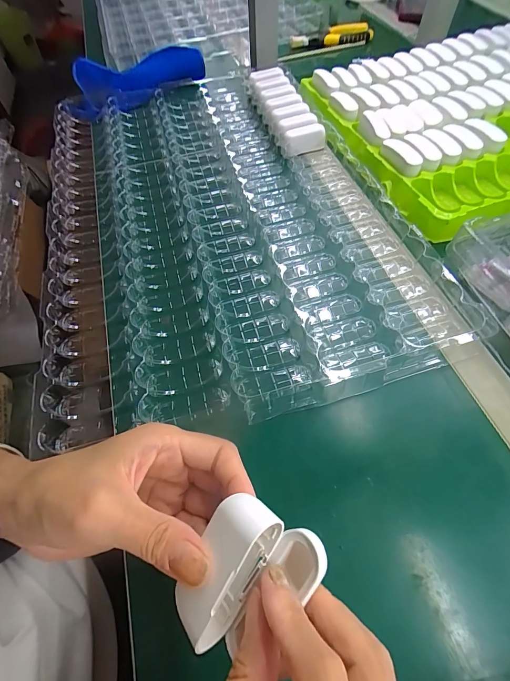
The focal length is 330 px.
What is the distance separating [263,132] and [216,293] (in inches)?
12.08

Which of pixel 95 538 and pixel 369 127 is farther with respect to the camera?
pixel 369 127

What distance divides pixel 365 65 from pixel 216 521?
666 mm

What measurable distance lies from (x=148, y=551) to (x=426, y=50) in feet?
2.524

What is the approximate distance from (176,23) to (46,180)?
866mm

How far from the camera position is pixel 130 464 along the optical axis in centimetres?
17.3

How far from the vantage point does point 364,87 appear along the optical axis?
0.501 m

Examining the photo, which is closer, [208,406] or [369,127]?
[208,406]

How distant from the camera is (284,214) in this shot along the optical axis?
1.325 feet

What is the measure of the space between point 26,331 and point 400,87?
1000 mm

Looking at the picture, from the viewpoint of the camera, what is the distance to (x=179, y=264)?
0.363 m

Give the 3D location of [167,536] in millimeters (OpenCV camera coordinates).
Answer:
(-40, 91, 151)

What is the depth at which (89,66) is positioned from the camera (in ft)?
1.968

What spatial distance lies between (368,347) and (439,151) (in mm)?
287

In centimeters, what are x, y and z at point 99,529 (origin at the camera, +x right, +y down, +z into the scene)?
(-7.0, 8.4, 14.6)

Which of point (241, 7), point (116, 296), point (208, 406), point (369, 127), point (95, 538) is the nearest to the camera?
point (95, 538)

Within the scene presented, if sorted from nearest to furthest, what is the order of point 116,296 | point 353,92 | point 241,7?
1. point 116,296
2. point 353,92
3. point 241,7

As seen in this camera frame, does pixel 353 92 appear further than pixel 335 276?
Yes

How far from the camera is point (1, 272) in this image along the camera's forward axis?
2.476 ft

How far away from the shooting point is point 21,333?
885mm

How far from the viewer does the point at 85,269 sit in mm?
369

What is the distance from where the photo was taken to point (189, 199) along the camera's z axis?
0.415 m

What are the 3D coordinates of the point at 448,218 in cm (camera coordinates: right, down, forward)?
(21.0, -13.3, 35.4)
